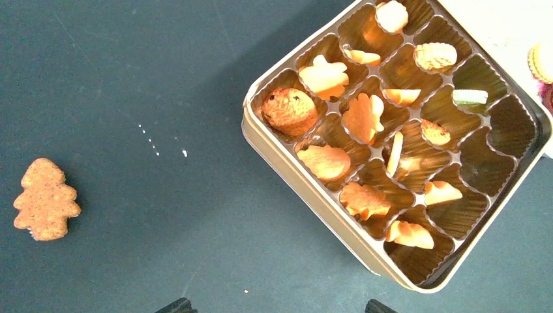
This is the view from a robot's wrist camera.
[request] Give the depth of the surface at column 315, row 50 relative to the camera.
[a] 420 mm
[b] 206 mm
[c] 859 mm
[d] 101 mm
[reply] b
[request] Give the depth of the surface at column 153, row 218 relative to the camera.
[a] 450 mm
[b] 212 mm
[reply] b
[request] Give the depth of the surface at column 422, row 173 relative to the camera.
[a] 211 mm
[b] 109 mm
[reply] a
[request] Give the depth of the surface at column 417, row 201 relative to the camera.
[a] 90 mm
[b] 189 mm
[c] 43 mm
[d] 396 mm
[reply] b
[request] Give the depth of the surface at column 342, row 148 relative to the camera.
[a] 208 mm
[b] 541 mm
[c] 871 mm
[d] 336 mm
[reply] a
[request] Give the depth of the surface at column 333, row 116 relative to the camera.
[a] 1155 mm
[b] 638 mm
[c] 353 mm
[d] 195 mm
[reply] d
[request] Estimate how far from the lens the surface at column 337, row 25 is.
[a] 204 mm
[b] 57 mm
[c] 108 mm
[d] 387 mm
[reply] a
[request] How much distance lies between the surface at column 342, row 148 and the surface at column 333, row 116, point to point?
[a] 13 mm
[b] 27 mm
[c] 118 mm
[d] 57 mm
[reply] b
